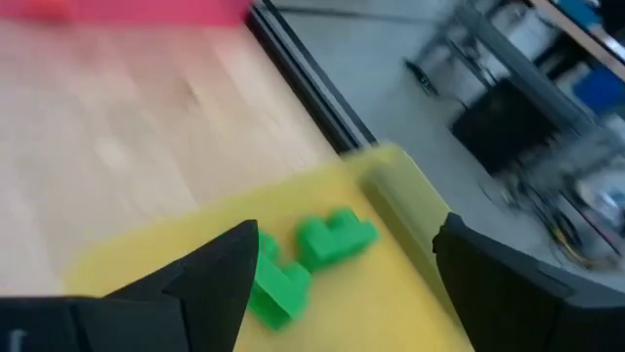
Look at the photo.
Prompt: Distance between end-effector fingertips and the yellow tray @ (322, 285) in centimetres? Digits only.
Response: 14.7

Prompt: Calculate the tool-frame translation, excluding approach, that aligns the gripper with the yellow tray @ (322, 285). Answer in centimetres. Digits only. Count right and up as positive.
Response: -0.5, -10.6

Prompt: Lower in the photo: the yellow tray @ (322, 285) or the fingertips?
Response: the yellow tray @ (322, 285)

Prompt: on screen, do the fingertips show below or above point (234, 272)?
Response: above

